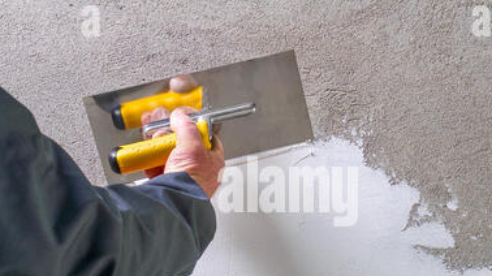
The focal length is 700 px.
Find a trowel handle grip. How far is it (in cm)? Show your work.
Pixel: (150, 151)
Opposite edges: (109, 164), (207, 132)
Span in the image = sqrt((207 - 109)^2 + (164 - 132)^2) = 103 px
Physical span: about 12.1 cm
Depth = focal length * physical span / span in the image = 700 * 12.1 / 103 = 82.2 cm
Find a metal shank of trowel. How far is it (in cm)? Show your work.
Pixel: (207, 116)
Opposite edges: (143, 128), (255, 107)
Span in the image = sqrt((255 - 143)^2 + (128 - 107)^2) = 114 px
Physical span: about 13.8 cm
Depth = focal length * physical span / span in the image = 700 * 13.8 / 114 = 84.7 cm
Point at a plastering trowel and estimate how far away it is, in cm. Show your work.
Pixel: (218, 100)
Opposite edges: (95, 137), (301, 95)
Span in the image = sqrt((301 - 95)^2 + (137 - 95)^2) = 210 px
Physical span: about 26.9 cm
Depth = focal length * physical span / span in the image = 700 * 26.9 / 210 = 89.7 cm
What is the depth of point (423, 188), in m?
0.889
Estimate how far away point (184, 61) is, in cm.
90.4
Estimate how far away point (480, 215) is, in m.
0.887
